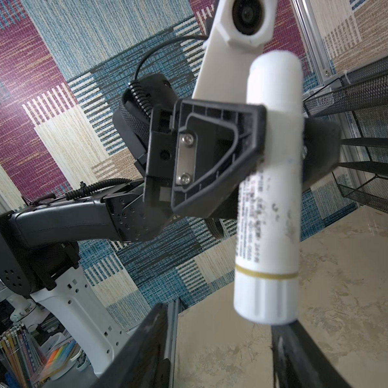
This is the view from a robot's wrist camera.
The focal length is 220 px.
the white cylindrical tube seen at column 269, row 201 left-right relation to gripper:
right
